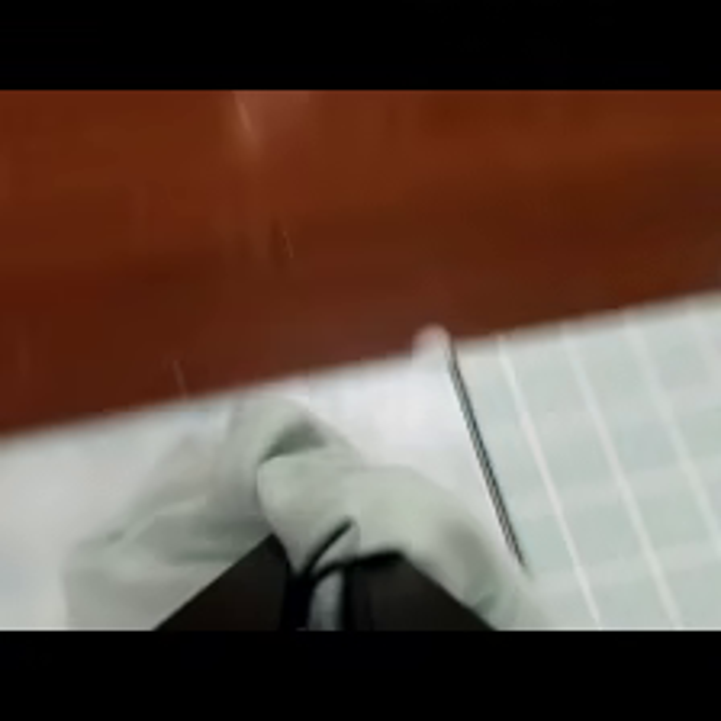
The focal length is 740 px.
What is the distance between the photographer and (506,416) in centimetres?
47.6

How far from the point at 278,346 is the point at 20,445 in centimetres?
17.8

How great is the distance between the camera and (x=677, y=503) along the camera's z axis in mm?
459

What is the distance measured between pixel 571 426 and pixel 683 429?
0.244 feet

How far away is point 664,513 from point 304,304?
26.4 centimetres

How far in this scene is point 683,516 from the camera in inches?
17.92

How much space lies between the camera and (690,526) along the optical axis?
1.484 ft

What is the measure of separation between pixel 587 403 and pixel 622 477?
5.3 cm

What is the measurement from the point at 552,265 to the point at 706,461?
163 millimetres

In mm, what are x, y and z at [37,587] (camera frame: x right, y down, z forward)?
(-167, 113, 448)

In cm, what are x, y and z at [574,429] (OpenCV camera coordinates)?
(16.9, 1.8, 47.6)

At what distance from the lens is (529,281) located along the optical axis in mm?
510

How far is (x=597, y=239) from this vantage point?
1.677ft

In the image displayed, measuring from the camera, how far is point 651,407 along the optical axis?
48.5 cm

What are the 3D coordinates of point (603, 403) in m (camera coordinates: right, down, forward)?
(0.191, 0.002, 0.484)

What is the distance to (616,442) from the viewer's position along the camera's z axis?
474 mm

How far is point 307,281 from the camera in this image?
50.3 cm
